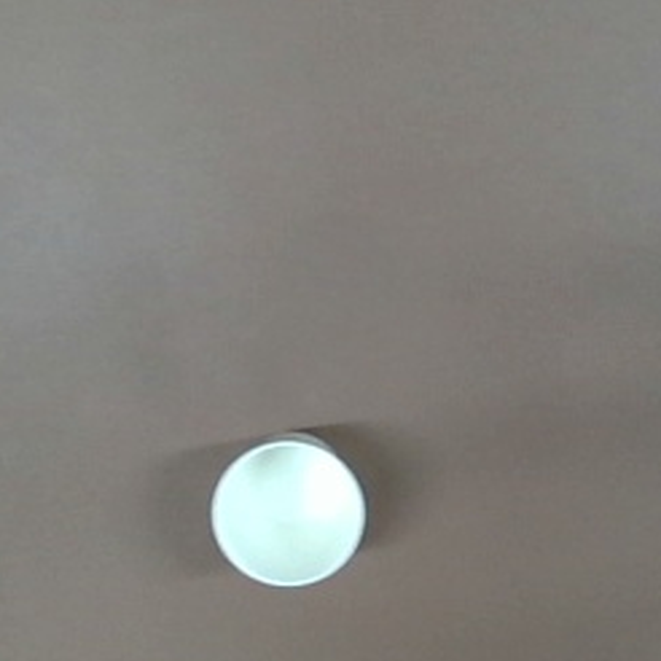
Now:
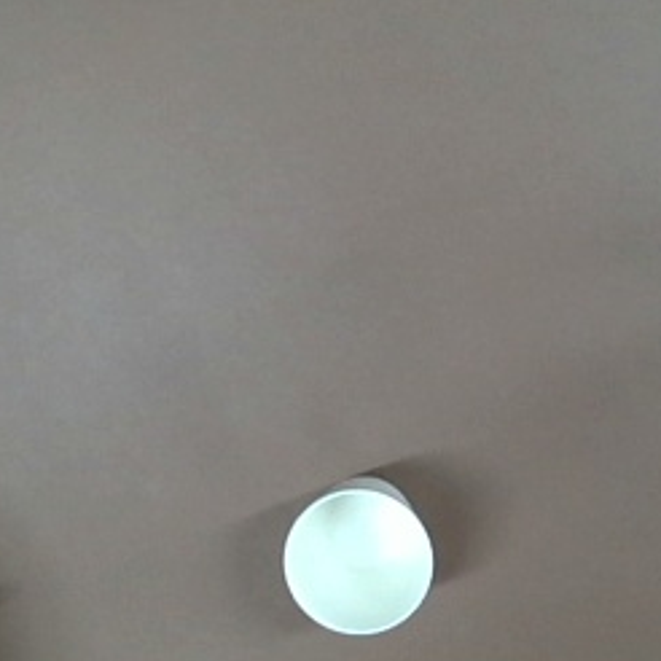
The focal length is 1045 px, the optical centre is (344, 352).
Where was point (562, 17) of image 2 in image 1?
[583, 24]
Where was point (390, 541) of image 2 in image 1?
[318, 500]
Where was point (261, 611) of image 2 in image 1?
[177, 545]
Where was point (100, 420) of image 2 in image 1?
[48, 327]
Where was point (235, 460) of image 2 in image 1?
[177, 393]
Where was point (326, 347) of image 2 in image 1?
[290, 299]
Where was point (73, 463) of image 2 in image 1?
[12, 365]
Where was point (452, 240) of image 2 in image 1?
[434, 219]
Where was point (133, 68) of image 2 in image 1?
out of view
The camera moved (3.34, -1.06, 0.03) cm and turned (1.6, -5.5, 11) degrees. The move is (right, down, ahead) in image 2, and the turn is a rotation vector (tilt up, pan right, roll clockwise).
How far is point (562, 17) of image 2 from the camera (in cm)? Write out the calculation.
Same point in image 1: (583, 24)
Lens distortion: small
Without the rotation = (583, 24) rotated by (-1.6, 5.5, -11) degrees = (622, -1)
Disparity in x = 622 − 562 = 60 px
Pixels from centre = 622 − 344 = 278 px
Depth = (focal length × move right − pixels from centre × move ahead) ÷ disparity = (1045 × 3.34 − 278 × 0.03) ÷ 60 = (3490.3 − 8.34) ÷ 60 = 3481.96 ÷ 60 = 58.0 cm
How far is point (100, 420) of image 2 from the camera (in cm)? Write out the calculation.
Same point in image 1: (48, 327)
Lens distortion: small
Without the rotation = (48, 327) rotated by (-1.6, 5.5, -11) degrees = (157, 402)
Disparity in x = 157 − 100 = 57 px
Pixels from centre = 157 − 344 = -187 px
Depth = (focal length × move right − pixels from centre × move ahead) ÷ disparity = (1045 × 3.34 − (-187) × 0.03) ÷ 57 = (3490.3 − (-5.61)) ÷ 57 = 3495.91 ÷ 57 = 61.3 cm
